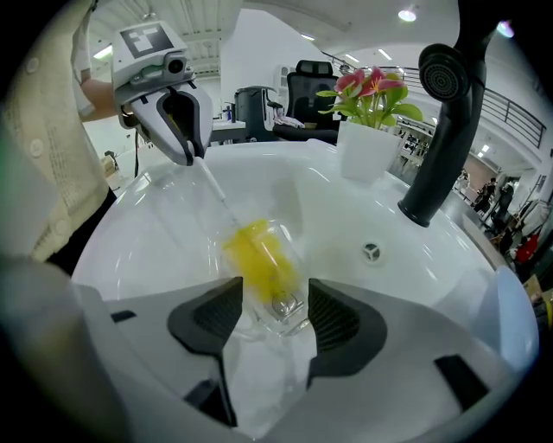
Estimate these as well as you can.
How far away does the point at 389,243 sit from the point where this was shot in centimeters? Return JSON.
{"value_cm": 10}
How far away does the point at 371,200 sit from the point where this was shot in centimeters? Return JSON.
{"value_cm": 13}
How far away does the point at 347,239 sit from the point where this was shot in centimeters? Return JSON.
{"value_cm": 14}
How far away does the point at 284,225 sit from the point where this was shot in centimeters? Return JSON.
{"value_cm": 22}
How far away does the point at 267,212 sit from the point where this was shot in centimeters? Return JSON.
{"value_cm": 22}
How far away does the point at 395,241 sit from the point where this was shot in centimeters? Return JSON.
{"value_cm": 10}
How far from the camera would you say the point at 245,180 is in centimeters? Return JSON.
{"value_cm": 22}
